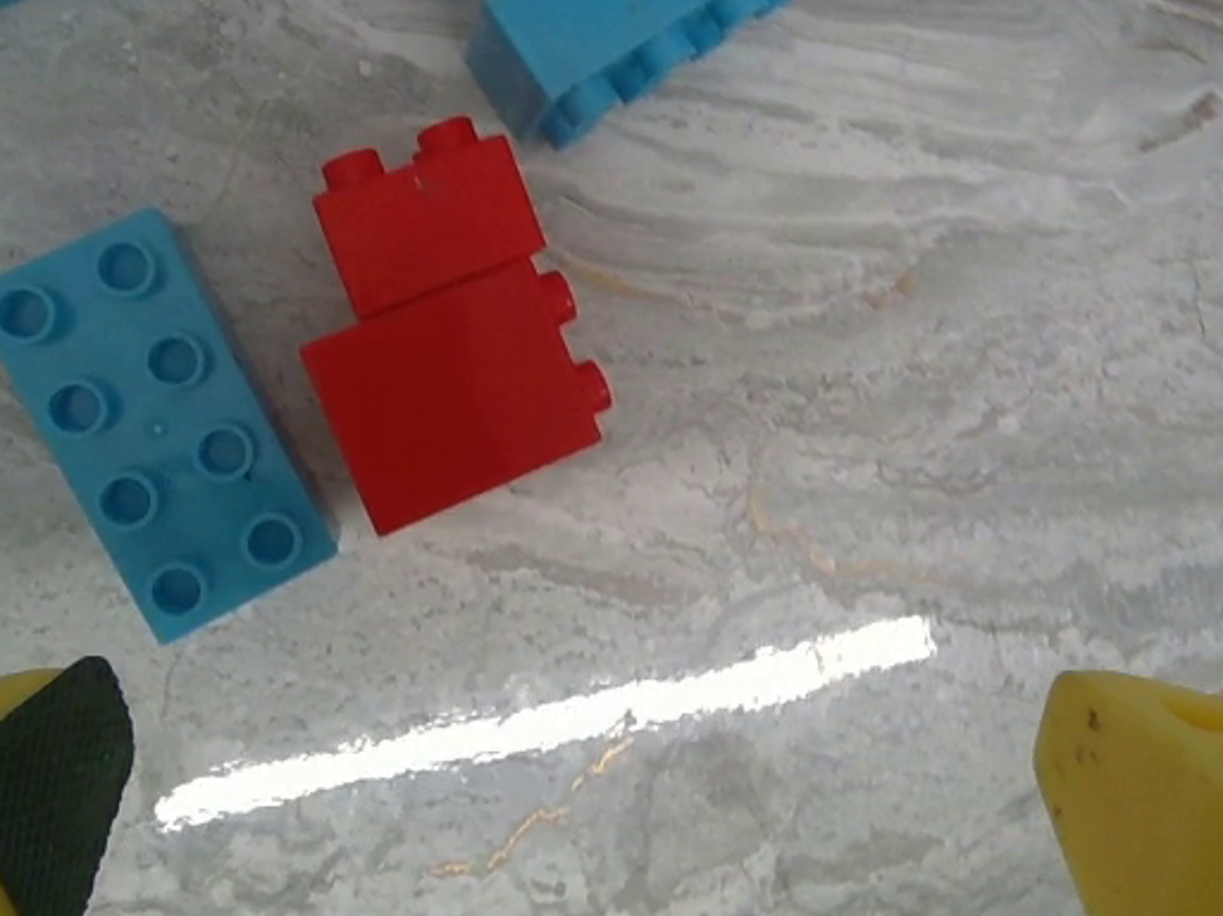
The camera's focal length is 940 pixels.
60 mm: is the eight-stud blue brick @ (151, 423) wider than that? no
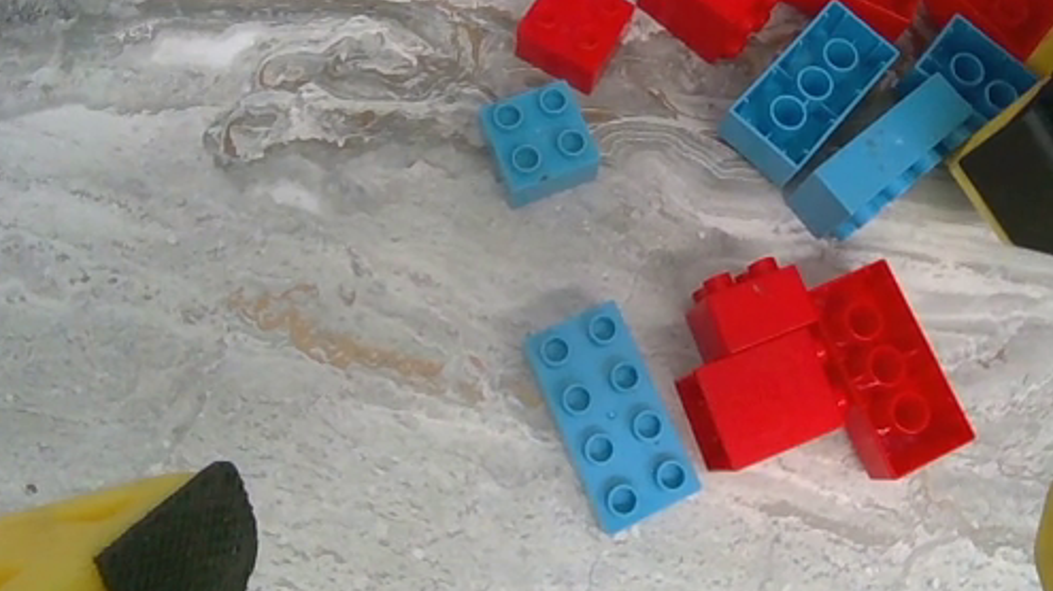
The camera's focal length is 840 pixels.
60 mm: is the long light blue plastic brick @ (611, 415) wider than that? no
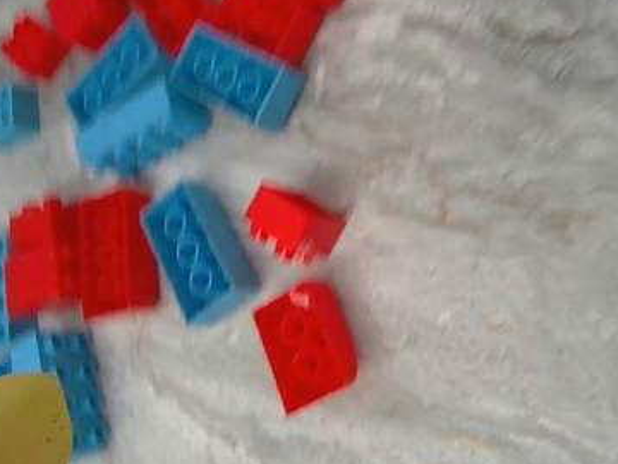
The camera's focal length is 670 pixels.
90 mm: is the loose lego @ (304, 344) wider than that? no
